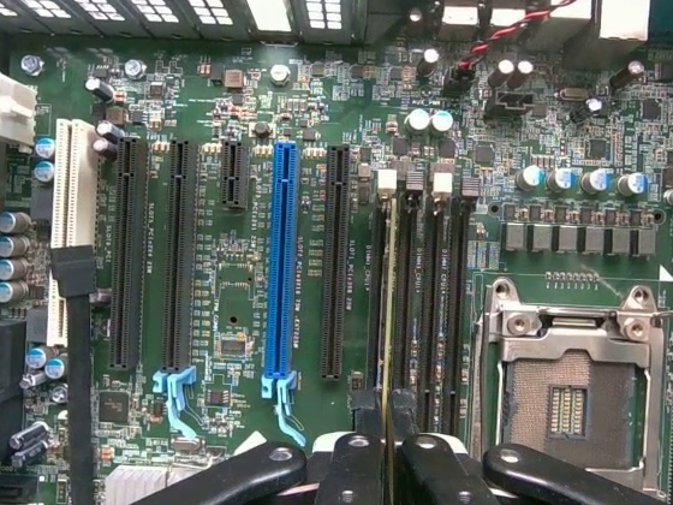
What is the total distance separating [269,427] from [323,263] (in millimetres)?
70

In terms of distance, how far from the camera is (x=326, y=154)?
190 millimetres

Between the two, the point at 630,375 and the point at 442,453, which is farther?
the point at 630,375

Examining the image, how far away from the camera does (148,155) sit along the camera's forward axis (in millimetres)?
192

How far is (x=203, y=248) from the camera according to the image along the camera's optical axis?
19.2 cm

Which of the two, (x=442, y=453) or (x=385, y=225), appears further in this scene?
(x=385, y=225)

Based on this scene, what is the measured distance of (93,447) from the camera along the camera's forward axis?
0.19 m

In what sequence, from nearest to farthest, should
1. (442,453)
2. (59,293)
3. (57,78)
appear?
1. (442,453)
2. (59,293)
3. (57,78)

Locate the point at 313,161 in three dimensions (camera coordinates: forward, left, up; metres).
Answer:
(0.190, 0.009, 0.037)

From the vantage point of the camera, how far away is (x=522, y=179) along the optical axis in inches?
7.14

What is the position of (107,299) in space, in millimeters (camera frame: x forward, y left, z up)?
(188, 90, -19)

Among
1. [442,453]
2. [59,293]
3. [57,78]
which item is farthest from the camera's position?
[57,78]

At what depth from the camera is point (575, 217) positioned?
0.19m

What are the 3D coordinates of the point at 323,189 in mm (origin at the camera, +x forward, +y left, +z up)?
(190, 5, 25)

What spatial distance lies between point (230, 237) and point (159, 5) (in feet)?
0.29

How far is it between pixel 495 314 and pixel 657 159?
0.09 meters

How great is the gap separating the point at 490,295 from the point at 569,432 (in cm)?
6.8

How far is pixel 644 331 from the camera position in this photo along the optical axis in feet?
0.59

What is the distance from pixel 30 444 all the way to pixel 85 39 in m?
0.16

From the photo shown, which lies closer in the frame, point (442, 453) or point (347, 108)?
point (442, 453)

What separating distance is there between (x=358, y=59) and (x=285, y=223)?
7.3 cm

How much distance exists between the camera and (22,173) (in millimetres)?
194

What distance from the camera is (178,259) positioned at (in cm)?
18.6
